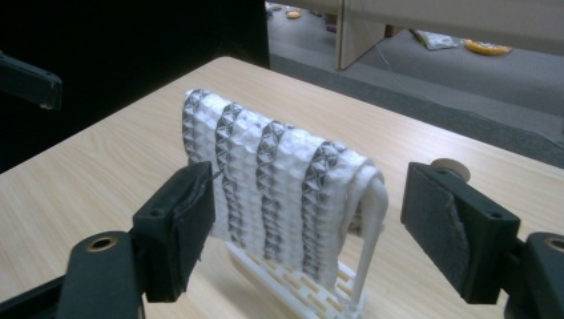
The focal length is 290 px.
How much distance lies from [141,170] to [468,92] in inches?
67.72

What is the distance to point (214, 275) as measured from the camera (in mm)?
312

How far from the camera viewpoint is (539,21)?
1.141 meters

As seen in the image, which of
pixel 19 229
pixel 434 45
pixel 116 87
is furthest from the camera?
pixel 434 45

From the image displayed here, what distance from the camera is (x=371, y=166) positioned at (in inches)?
5.79

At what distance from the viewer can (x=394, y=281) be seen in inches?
11.50

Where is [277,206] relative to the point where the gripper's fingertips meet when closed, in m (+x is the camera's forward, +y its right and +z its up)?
(0.088, -0.012, -0.026)

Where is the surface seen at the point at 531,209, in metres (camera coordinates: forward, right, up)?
(0.338, 0.294, -0.059)

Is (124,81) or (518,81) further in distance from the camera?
(518,81)

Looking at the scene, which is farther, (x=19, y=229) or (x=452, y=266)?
(x=19, y=229)

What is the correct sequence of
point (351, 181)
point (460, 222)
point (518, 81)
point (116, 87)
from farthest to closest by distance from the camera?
point (518, 81) → point (116, 87) → point (351, 181) → point (460, 222)

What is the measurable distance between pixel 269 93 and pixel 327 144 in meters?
0.424

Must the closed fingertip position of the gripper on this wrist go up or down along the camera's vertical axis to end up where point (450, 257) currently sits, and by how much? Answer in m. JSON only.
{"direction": "down", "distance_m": 0.019}

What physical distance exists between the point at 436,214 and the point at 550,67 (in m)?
2.300

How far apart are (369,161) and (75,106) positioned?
1.172 meters

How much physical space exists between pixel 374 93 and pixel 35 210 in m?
1.564

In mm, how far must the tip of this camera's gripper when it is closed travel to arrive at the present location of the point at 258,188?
85

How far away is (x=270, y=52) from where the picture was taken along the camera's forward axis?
6.805 ft

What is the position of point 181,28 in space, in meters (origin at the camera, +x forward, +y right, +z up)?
(1.285, -0.446, 0.585)

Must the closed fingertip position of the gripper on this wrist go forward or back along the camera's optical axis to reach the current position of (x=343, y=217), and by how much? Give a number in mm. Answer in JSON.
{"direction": "forward", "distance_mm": 50}

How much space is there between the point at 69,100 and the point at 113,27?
303 millimetres

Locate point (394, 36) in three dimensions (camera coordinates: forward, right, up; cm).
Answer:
(210.6, 82.7, 89.9)

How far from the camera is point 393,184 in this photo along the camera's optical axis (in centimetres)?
38.1

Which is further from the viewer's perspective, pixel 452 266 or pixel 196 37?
pixel 196 37

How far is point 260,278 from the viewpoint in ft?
0.972

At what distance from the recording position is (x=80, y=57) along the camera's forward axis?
971mm

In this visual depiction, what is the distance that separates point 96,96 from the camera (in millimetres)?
1060
